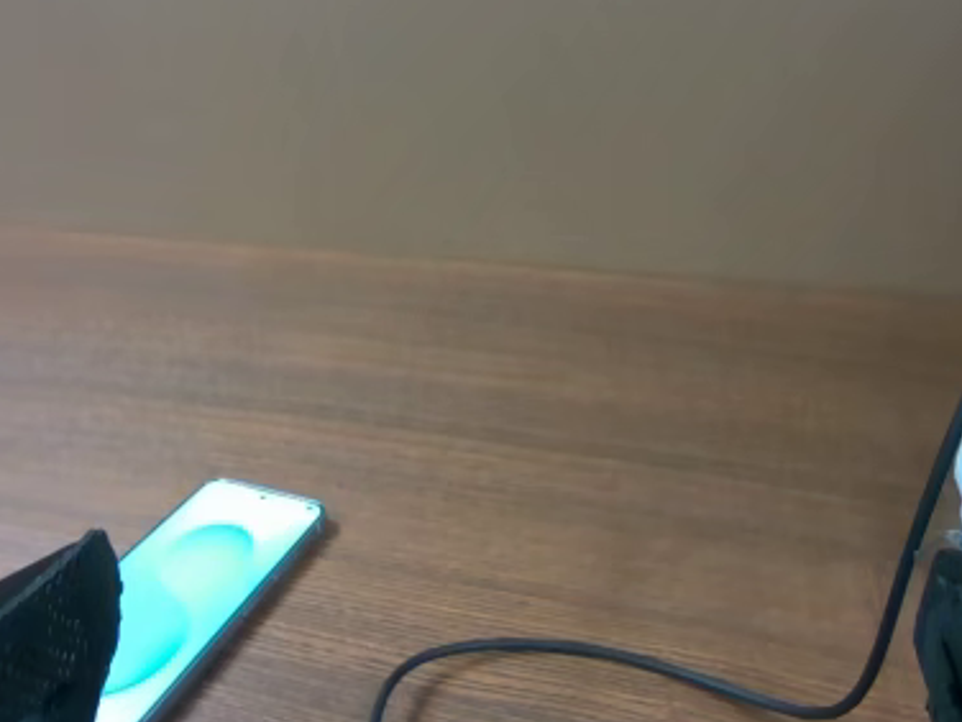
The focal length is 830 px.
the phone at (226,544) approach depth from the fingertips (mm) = 209
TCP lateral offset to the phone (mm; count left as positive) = +131
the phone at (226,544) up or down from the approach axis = down
